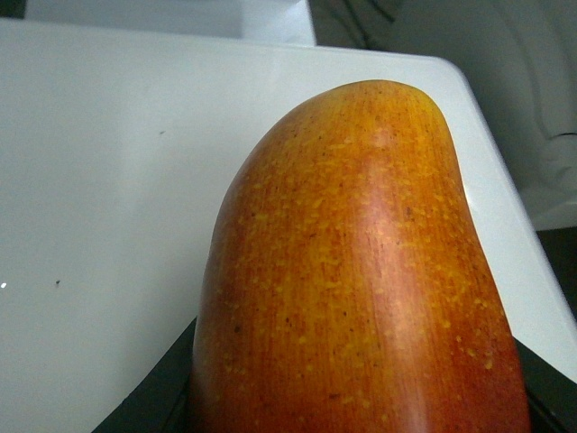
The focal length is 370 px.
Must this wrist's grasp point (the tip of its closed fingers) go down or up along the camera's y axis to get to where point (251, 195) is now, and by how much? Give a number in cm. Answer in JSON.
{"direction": "up", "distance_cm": 2.8}

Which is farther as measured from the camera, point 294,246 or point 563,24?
point 563,24

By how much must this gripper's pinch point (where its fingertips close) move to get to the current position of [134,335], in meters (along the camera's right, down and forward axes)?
(-0.060, 0.013, 0.015)

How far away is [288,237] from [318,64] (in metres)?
0.164

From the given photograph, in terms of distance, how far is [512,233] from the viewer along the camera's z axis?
18.1cm

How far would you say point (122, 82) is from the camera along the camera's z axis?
0.159 meters

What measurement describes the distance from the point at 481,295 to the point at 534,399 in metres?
0.024

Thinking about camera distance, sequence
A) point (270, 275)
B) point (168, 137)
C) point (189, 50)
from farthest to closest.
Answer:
1. point (189, 50)
2. point (168, 137)
3. point (270, 275)

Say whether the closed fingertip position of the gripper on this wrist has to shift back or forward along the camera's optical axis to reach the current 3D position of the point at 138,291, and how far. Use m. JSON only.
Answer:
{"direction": "forward", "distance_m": 0.021}

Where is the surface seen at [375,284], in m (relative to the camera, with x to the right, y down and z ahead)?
(0.012, 0.009, 0.056)

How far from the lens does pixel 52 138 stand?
0.459 feet

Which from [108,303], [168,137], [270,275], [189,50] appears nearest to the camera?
[270,275]

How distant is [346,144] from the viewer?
65mm

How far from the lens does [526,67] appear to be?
20.5cm

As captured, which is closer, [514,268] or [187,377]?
[187,377]

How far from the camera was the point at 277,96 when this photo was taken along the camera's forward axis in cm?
17.9

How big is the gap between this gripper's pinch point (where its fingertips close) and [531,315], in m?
0.114

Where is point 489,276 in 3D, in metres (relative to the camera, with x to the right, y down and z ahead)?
(0.035, 0.009, 0.065)

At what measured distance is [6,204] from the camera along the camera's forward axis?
0.124m

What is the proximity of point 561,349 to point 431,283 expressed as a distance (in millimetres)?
144

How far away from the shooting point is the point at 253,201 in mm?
66

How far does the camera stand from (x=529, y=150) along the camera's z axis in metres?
0.206

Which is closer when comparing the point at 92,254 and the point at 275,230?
the point at 275,230

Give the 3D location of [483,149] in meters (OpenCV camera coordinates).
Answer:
(0.099, -0.040, 0.194)

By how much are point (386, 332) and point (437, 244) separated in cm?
1.7

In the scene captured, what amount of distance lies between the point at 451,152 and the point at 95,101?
0.144 metres
